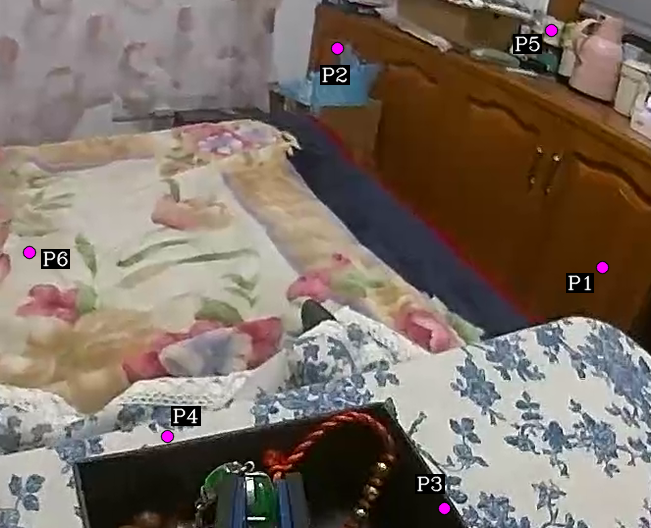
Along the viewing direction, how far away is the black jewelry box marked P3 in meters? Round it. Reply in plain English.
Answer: It's about 0.2 m away.
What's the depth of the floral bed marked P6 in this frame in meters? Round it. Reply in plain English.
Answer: It's 0.9 m away.
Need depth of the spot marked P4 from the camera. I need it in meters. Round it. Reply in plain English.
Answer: It's 0.3 m away.
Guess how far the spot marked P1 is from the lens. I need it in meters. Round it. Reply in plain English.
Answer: About 1.4 m from the camera.
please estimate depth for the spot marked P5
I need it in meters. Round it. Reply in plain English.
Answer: About 1.7 m.
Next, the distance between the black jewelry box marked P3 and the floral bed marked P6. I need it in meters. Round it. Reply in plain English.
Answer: About 0.8 m, straight-line.
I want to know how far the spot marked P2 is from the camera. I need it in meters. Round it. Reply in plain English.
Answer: Roughly 2.1 m from the viewpoint.
